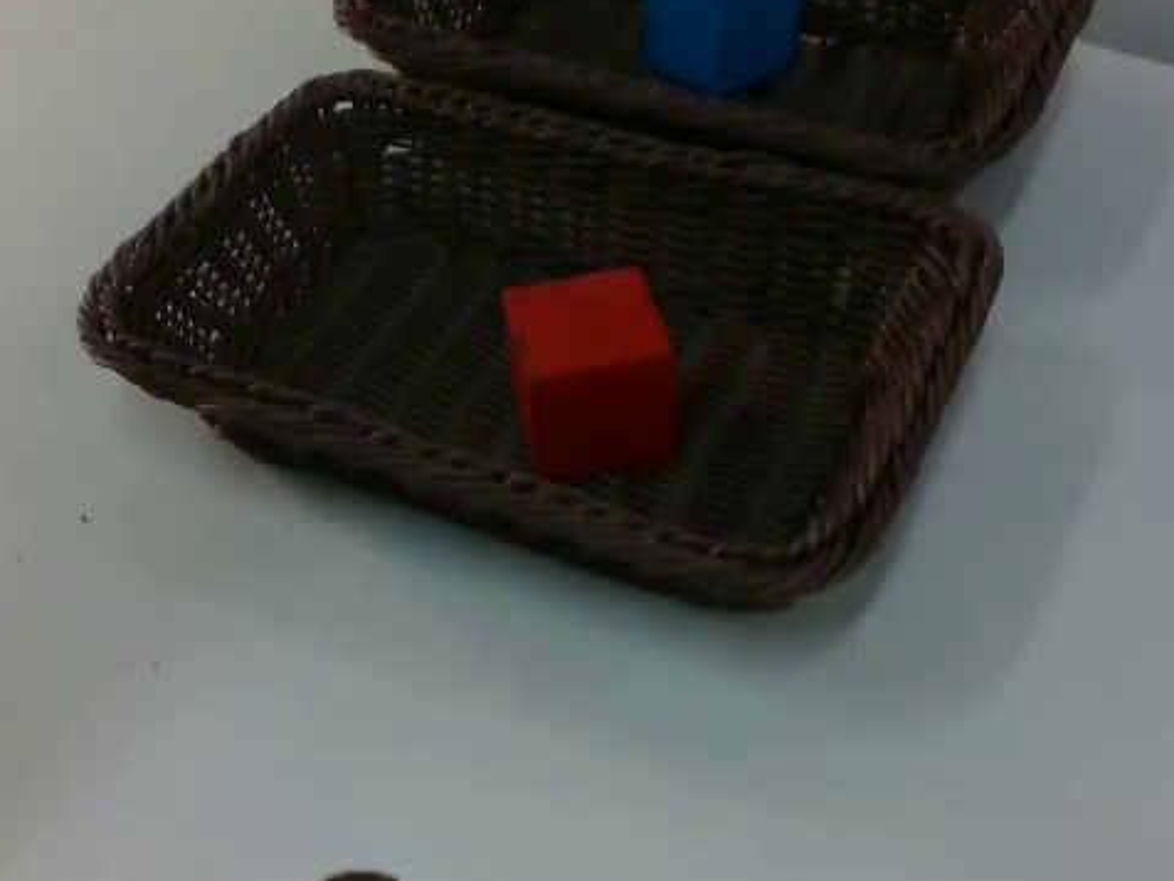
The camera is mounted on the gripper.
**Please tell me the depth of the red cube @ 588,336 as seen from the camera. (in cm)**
approximately 50.2 centimeters

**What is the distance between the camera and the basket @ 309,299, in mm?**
approximately 605 millimeters

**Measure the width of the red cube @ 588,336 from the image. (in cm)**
approximately 5.3 centimeters

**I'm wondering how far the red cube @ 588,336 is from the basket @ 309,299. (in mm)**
approximately 149 millimeters

